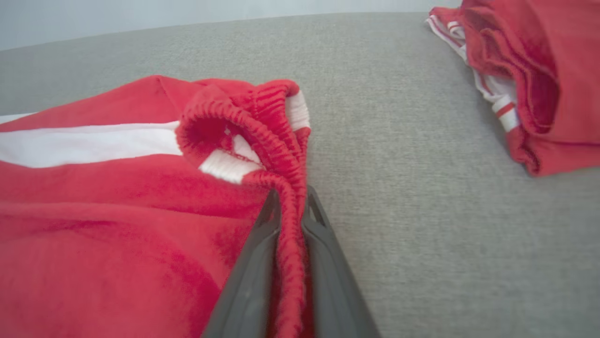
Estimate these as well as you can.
Is pixel <451, 278> nearer to the point the photo was taken from than pixel <217, 72>?
Yes.
which one closer to camera, pixel <438, 319> or pixel <426, 173>?
pixel <438, 319>
How far off is pixel <110, 286> from whoever took this picture, in millimetres?
108
